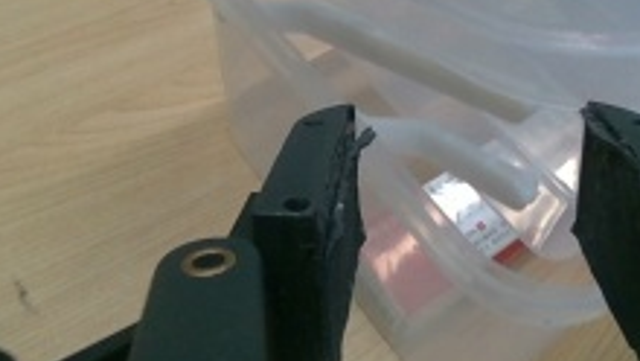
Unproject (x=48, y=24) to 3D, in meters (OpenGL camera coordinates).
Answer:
(-0.134, 0.078, -0.326)

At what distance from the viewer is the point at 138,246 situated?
0.873ft

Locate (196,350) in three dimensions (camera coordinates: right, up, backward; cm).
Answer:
(-1.1, -1.6, -6.2)

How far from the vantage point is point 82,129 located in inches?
11.56

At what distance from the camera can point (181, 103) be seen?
1.001 ft

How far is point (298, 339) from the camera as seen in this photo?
8.0 cm

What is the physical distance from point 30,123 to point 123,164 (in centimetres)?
4.7

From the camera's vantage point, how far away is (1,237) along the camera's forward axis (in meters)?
0.265

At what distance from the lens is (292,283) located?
0.077 metres

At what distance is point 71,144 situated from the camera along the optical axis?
28.9 cm

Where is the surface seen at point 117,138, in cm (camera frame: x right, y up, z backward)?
(-8.8, 2.0, -29.2)

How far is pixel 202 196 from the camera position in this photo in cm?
28.0

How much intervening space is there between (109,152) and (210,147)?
0.043m

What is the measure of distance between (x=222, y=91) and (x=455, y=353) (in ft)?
0.538

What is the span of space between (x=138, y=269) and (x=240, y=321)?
20.6cm

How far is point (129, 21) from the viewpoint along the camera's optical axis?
331 millimetres
